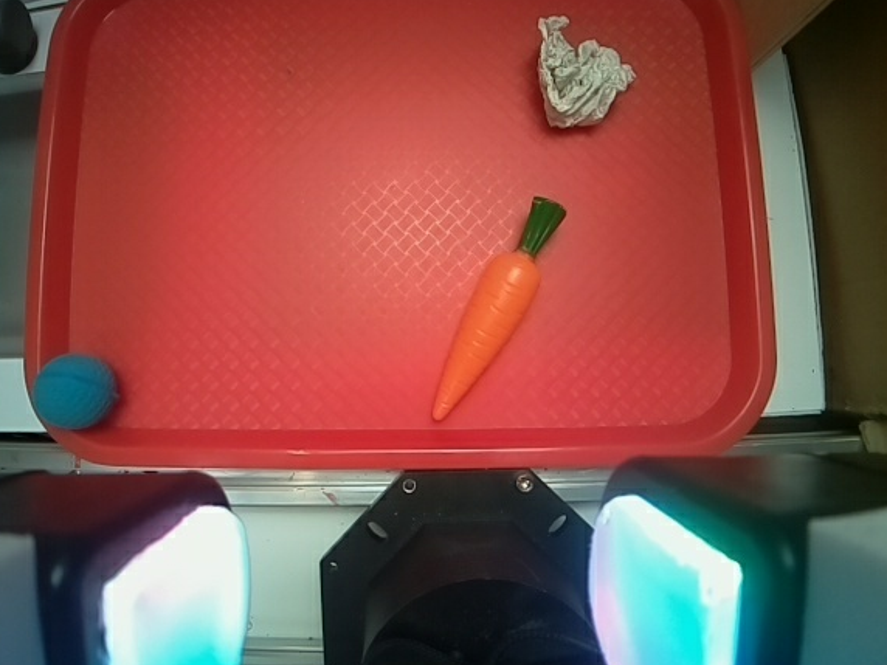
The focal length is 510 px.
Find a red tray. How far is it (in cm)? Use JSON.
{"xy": [393, 442], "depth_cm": 27.2}
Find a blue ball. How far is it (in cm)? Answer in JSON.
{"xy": [76, 392], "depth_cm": 26.1}
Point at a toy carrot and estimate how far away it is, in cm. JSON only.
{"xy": [492, 315], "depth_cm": 27.6}
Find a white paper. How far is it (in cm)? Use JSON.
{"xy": [580, 73], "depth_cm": 28.3}
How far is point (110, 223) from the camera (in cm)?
29.9
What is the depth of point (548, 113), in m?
0.287
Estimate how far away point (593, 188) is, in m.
0.293
